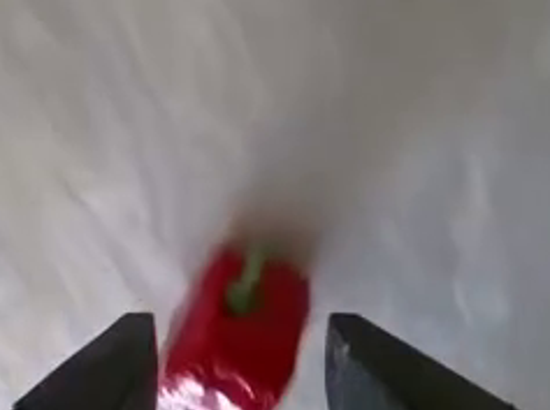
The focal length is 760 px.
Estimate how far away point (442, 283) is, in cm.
14.4
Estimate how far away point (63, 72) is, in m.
0.137
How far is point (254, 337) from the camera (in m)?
0.138
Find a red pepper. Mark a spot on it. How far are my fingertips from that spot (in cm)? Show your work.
Where the fingertips would meet: at (251, 353), depth ≈ 11.0 cm
Red pepper: at (240, 323), depth ≈ 13.8 cm
Ahead = object depth - fingertip depth = 13.8 - 11.0 = 2.8 cm
Right of the fingertips ≈ 0.1 cm
Down from the fingertips ≈ -0.1 cm
Straight-line distance = sqrt(ahead^2 + right^2 + down^2) = sqrt(2.8^2 + 0.1^2 + (-0.1)^2) = 2.8 cm
